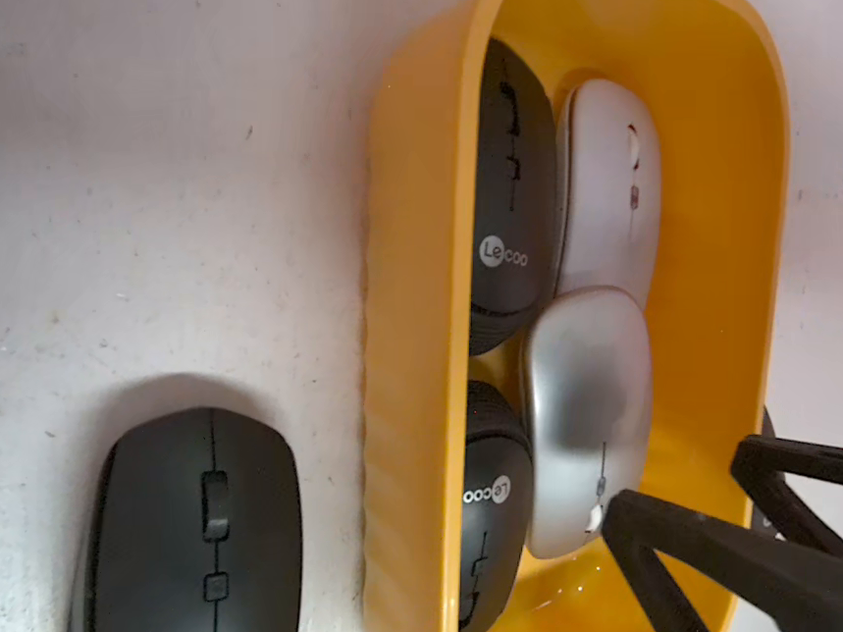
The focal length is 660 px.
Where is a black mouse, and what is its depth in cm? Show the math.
Pixel: (186, 602)
Endpoints: (80, 580), (299, 605)
Apparent size = √((299 − 80)² + (605 − 580)²) = 220 px
True size ≈ 5.7 cm
Distance = focal length × true size / apparent size = 660 × 5.7 / 220 = 17.1 cm
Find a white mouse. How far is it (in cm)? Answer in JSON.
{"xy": [605, 131], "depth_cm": 24.5}
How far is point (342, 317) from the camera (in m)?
0.215
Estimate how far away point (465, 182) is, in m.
0.161
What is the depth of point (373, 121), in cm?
20.7
